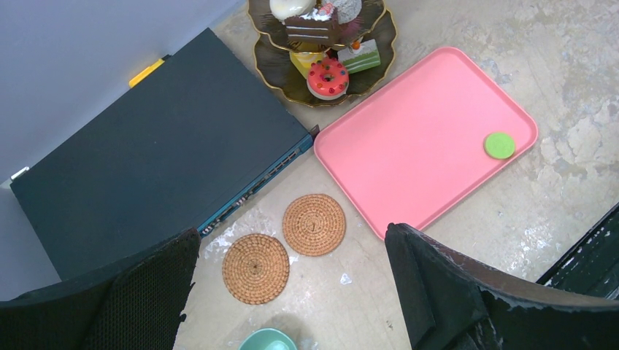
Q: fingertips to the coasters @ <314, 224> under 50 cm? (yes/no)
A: yes
